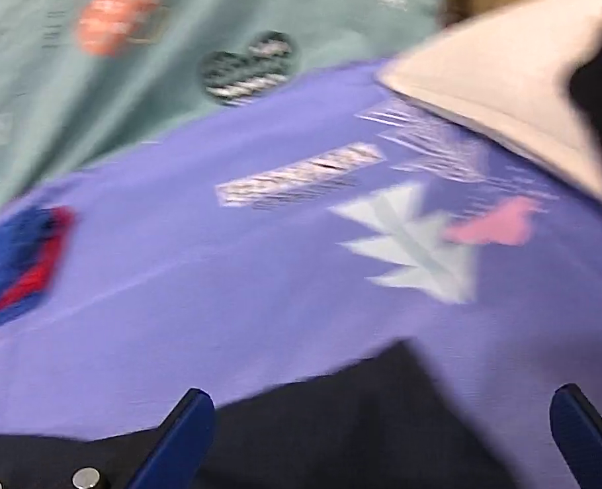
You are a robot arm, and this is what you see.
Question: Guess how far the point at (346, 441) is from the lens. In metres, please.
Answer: 0.187 m

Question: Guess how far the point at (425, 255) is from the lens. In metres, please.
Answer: 0.304 m

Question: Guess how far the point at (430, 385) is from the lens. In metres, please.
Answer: 0.201 m

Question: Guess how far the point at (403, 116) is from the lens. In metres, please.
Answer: 0.483 m

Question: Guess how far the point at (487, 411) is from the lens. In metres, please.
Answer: 0.183 m

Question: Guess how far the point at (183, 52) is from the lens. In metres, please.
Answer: 0.555 m

